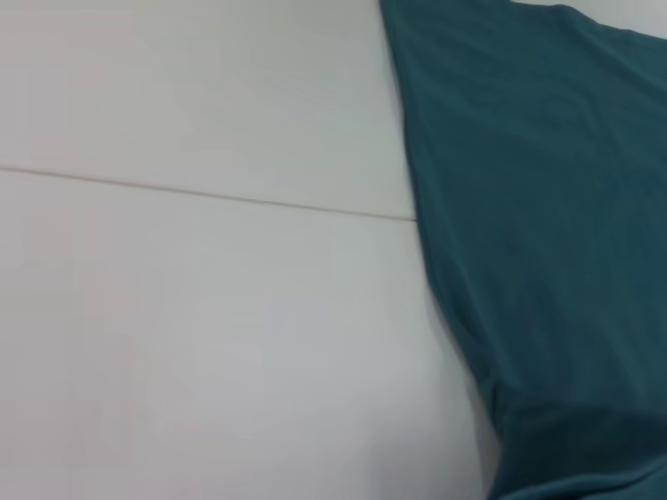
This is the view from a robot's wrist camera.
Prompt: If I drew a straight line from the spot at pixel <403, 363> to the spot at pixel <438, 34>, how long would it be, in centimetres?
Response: 32.1 cm

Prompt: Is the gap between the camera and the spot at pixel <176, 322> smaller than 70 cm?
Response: yes

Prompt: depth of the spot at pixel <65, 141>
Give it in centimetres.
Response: 34.9 cm

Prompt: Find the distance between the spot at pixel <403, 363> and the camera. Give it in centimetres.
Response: 31.8 cm

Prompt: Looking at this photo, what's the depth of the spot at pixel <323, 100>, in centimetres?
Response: 43.7 cm

